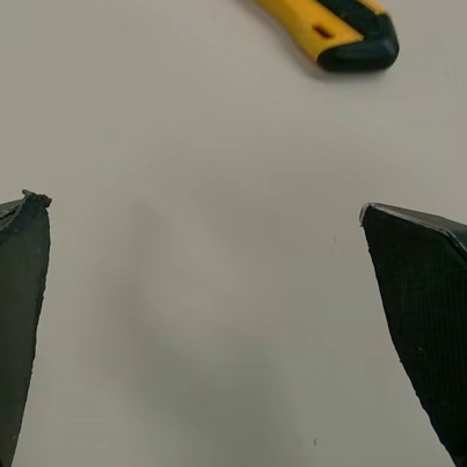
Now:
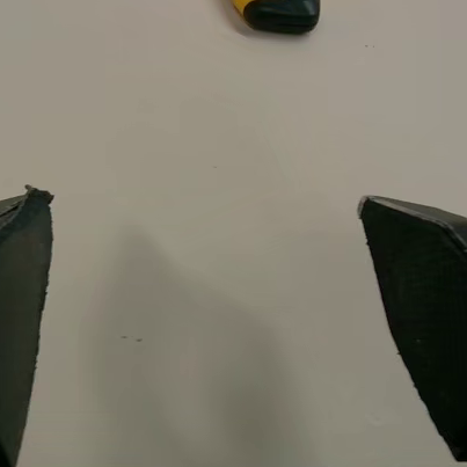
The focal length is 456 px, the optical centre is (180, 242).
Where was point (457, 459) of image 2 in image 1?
on the gripper
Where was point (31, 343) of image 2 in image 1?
on the gripper
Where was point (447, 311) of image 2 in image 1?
on the gripper
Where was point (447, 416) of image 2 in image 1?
on the gripper
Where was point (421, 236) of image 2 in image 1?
on the gripper
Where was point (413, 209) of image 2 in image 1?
on the gripper
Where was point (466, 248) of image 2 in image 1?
on the gripper
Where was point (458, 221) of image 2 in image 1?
on the gripper
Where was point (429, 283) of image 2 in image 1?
on the gripper
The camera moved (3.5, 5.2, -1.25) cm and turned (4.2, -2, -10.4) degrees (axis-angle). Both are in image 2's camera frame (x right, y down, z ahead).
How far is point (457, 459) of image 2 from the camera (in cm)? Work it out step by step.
Same point in image 1: it moves with the camera, so can't triangulate
Estimated depth ≈ 6.7 cm
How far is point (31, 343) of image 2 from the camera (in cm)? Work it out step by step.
Same point in image 1: it moves with the camera, so can't triangulate
Estimated depth ≈ 7.9 cm
